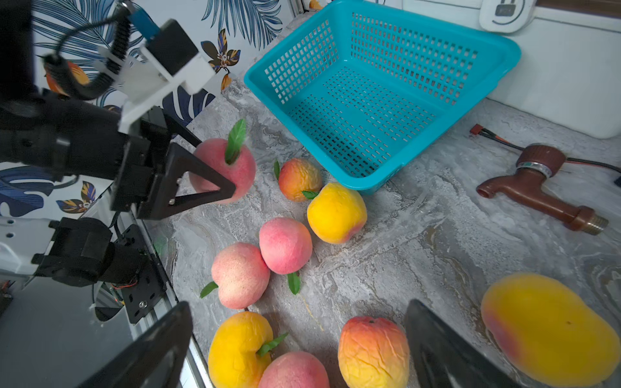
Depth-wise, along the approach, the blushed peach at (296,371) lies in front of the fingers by 5.8 cm.
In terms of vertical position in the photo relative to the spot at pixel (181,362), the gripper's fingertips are further up.
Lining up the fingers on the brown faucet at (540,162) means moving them 28.1 cm to the right and 0.0 cm up.
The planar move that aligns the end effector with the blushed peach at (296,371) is 0.5 cm to the left and 16.4 cm down.
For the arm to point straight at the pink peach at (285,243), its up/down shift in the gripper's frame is 9.4 cm down.
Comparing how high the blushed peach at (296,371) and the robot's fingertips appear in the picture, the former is lower.
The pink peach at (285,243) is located 18.5 cm from the end effector's fingertips.
